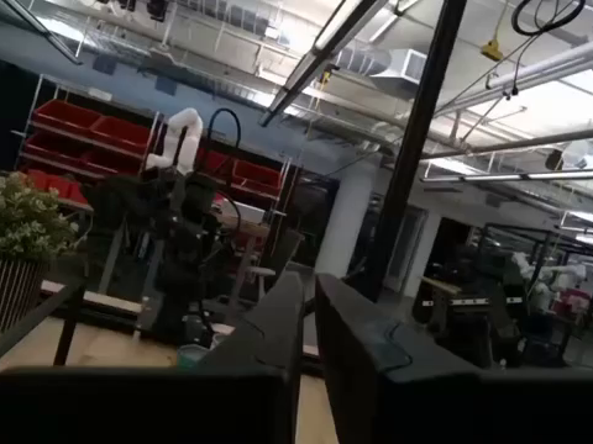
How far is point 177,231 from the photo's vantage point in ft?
2.137

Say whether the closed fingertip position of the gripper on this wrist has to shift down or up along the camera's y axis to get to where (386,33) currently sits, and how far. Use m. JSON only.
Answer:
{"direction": "up", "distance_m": 1.495}

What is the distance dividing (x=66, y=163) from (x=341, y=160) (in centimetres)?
275.7

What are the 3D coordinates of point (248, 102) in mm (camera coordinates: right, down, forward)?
(-522, -1293, 4334)

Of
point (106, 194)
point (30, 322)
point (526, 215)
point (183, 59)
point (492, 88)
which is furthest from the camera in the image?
point (526, 215)

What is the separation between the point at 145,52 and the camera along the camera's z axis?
3.990m

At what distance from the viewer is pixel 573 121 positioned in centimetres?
360.8

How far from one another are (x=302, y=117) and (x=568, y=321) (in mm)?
3156

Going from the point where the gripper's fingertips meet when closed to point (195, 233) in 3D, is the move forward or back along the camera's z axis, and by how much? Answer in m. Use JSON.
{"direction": "forward", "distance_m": 0.557}

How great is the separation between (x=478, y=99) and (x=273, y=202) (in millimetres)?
2034

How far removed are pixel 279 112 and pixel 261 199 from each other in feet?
3.345

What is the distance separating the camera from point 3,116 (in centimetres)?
326.1

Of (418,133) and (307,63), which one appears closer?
(418,133)

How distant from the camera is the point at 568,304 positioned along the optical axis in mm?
3602

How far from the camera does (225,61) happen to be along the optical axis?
3.768 meters

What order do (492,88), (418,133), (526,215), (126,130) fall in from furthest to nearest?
(526,215) > (126,130) > (492,88) > (418,133)

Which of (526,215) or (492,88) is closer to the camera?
(492,88)

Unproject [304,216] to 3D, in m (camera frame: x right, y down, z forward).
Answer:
(0.081, -0.060, 4.407)

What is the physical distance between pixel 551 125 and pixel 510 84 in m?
1.158

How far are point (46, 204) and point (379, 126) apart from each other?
417.5cm

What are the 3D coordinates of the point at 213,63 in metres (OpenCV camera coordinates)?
(-0.847, -1.602, 4.007)

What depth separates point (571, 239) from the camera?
4.157 m

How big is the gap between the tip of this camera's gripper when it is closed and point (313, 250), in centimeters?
431.2

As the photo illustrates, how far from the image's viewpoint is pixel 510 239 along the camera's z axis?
433.2 cm

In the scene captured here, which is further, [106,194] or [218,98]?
[218,98]

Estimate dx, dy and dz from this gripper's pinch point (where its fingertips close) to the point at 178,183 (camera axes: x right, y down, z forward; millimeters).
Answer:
(-181, -78, 477)

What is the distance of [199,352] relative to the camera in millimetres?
666
